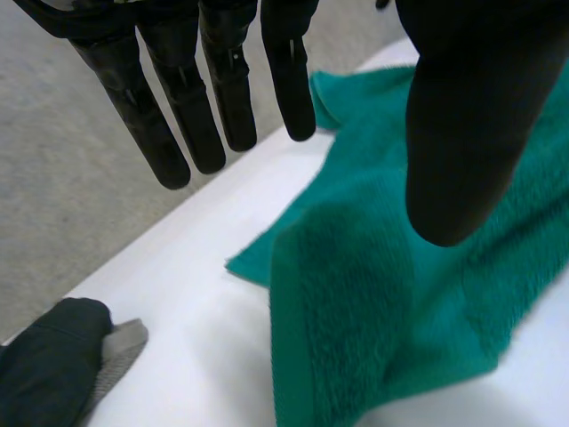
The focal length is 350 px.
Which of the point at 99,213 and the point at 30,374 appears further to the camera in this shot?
the point at 99,213

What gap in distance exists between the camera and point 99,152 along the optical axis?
1.964 ft

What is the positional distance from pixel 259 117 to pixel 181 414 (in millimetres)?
633

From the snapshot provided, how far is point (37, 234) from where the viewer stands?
56.3cm

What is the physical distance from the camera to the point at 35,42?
53.4cm

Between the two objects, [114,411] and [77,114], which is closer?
[114,411]

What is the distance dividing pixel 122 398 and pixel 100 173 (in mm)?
449

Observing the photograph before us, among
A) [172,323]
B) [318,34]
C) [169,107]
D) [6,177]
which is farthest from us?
[318,34]

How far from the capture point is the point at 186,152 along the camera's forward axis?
2.238 ft

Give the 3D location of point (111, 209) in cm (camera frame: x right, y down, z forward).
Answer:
(-31.0, -1.2, 62.0)

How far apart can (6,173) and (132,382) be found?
451 mm

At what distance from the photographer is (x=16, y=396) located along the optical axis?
0.244 metres

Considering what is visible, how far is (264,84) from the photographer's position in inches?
29.72

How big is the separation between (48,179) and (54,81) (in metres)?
0.157

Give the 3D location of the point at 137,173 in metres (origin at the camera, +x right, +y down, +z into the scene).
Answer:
(-0.271, -0.078, 0.636)

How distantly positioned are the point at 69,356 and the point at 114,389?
43 mm

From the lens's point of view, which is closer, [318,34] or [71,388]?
[71,388]

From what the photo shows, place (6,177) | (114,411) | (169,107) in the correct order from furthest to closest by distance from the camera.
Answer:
(169,107), (6,177), (114,411)

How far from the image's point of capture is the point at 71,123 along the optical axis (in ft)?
1.876

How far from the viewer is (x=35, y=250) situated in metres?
0.564

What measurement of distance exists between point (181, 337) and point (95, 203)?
416 mm

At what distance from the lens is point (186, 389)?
241mm

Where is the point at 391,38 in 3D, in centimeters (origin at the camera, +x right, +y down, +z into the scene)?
(29.1, -48.7, 95.0)
